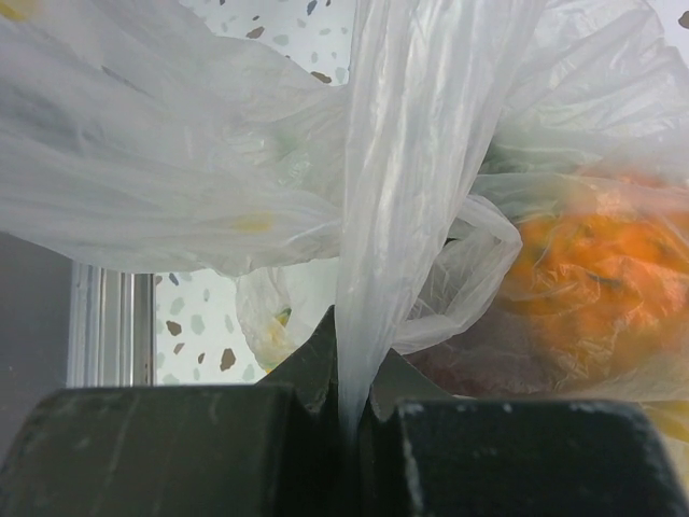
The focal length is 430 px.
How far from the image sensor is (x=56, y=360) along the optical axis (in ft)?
1.445

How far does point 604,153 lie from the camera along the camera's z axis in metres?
0.283

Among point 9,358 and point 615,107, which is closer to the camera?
point 615,107

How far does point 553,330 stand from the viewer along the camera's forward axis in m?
0.250

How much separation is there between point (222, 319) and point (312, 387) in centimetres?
31.2

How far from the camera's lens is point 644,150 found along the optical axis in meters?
0.276

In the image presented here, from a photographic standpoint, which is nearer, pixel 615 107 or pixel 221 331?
pixel 615 107

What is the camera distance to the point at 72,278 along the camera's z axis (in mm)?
454

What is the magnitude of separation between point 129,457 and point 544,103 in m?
0.321

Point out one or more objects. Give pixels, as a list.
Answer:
- orange fruit (603, 280)

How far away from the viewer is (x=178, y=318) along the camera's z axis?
0.390 meters

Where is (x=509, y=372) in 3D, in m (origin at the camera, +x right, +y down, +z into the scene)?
(0.097, 0.066, 0.260)

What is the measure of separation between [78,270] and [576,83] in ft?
1.626

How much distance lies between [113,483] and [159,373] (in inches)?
15.81

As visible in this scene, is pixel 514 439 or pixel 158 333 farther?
pixel 158 333

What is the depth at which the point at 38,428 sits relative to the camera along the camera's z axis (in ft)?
0.105

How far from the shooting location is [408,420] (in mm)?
34

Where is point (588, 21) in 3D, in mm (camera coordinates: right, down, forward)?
(170, -176, 302)
